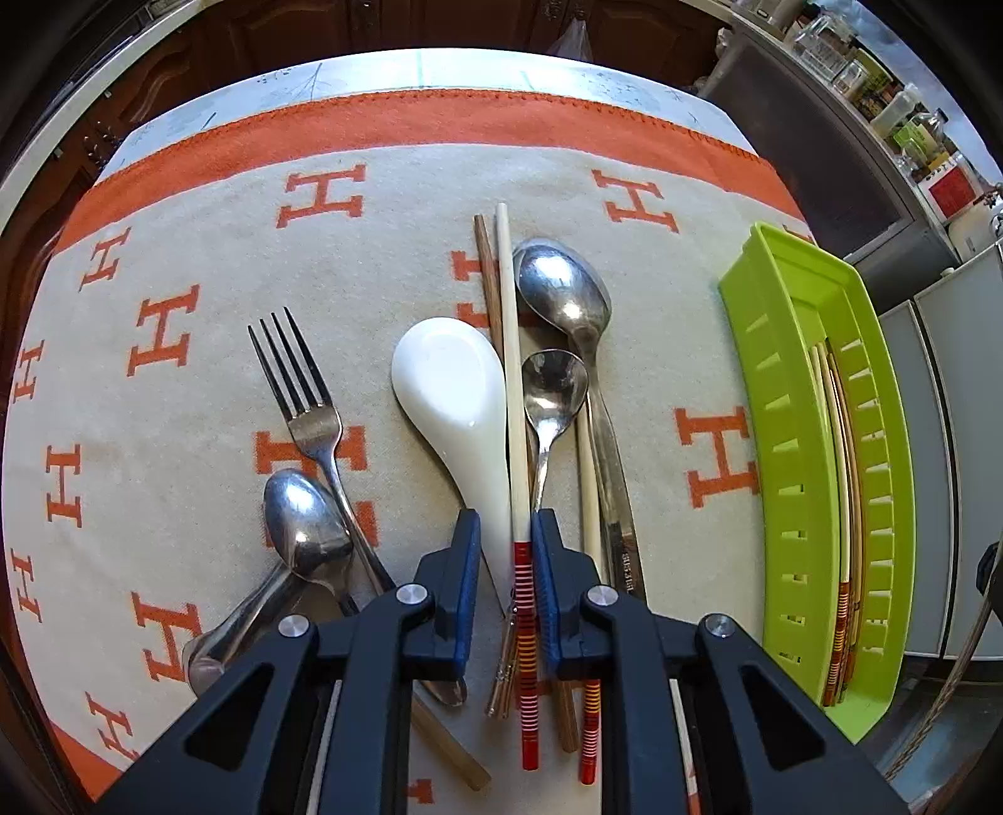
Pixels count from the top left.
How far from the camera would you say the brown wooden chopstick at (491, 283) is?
The depth is 0.156 m.
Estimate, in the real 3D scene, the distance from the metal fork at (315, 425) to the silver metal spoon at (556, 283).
Around 0.112 m, point to point.
